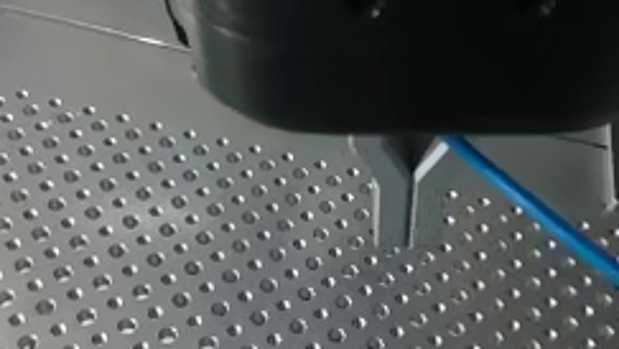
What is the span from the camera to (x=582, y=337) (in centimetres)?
40.1

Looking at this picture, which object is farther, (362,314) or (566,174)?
(566,174)

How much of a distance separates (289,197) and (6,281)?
0.501ft

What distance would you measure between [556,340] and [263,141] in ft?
0.66

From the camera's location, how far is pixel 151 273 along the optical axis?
400 mm

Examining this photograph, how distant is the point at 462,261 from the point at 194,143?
0.556 feet

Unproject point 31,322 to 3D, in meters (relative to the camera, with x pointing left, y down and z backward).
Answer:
(0.132, 0.070, -0.375)

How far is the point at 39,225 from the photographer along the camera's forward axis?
1.351ft

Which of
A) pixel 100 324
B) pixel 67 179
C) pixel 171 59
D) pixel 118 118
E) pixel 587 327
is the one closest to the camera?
pixel 100 324

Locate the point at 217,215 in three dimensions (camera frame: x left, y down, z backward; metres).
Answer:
(0.050, 0.023, -0.429)

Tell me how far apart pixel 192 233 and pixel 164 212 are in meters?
0.02

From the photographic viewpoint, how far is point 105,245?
0.41m

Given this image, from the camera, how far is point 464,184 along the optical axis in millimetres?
462

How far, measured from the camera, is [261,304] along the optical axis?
394 millimetres

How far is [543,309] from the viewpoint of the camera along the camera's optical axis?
1.345ft

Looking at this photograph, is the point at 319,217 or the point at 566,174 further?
the point at 566,174

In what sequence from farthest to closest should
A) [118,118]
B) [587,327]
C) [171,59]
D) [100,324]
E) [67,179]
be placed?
[171,59]
[118,118]
[67,179]
[587,327]
[100,324]

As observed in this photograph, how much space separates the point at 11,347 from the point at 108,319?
4.4 cm

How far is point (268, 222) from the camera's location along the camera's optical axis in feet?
1.40

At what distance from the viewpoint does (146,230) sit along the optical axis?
41.6 centimetres

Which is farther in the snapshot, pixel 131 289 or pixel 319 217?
pixel 319 217

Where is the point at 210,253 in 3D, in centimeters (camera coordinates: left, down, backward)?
(5.2, 4.2, -41.1)

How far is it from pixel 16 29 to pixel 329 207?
0.23 m
